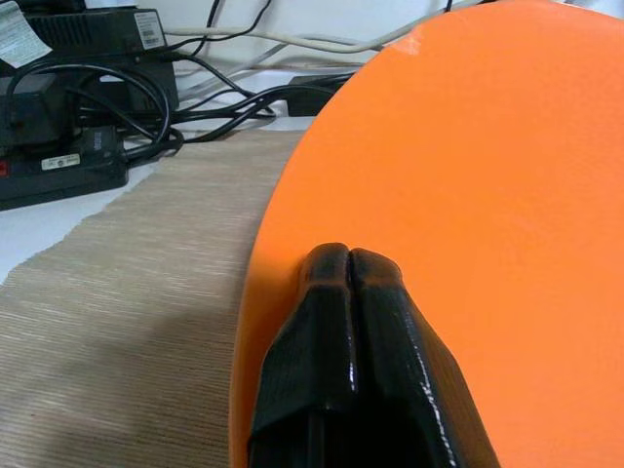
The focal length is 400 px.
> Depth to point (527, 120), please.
13.0 cm
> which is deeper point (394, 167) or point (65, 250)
point (65, 250)
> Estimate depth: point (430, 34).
13.5 cm
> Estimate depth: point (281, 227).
10.5 cm
